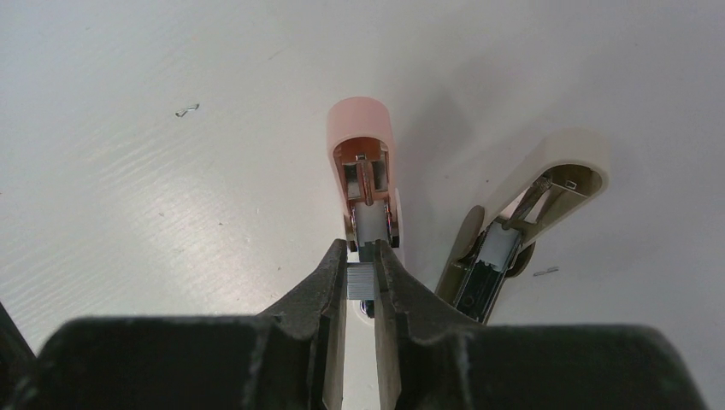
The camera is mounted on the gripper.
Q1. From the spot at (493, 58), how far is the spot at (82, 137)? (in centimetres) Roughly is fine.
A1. approximately 21 cm

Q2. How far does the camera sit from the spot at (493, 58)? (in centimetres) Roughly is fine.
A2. approximately 18 cm

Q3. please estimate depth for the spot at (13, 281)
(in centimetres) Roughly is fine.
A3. approximately 19 cm

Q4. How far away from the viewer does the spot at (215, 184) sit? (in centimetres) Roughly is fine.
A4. approximately 18 cm

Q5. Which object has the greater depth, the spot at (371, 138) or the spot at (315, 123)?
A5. the spot at (315, 123)

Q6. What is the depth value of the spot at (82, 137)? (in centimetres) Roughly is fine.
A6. approximately 19 cm

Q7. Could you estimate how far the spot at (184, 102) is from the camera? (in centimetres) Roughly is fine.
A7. approximately 18 cm

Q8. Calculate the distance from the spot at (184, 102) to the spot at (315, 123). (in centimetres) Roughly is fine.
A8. approximately 7 cm

